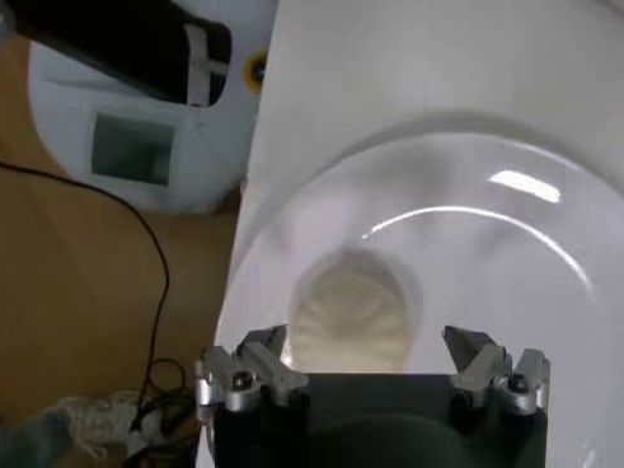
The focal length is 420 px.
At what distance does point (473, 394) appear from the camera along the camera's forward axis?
5.57 inches

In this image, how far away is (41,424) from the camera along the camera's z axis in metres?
0.973

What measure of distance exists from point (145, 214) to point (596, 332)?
3.298 ft

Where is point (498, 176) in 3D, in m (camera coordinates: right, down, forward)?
(0.123, -0.038, 0.265)

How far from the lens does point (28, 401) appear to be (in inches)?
43.77

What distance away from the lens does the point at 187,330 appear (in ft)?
3.420

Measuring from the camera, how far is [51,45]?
0.658m

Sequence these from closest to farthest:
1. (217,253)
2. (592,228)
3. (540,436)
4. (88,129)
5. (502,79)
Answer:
(540,436)
(592,228)
(502,79)
(88,129)
(217,253)

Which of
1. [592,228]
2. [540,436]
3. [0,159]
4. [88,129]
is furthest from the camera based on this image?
[0,159]

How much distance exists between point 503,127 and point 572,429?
215 mm

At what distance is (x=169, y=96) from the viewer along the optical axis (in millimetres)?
825

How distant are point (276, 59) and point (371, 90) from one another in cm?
7.5

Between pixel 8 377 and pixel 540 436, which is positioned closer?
pixel 540 436

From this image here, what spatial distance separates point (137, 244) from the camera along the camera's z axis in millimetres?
1063

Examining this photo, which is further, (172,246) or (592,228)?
(172,246)

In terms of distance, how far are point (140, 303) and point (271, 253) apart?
886mm

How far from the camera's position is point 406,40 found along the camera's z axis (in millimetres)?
297

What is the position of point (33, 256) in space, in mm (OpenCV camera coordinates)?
(-705, 57, 1114)

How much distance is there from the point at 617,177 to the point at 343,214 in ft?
0.638

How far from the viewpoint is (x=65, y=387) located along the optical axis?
1.094 m

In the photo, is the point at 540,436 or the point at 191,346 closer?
the point at 540,436

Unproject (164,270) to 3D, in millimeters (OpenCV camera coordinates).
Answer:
(-360, 89, 1056)

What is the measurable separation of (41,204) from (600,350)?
4.032 ft
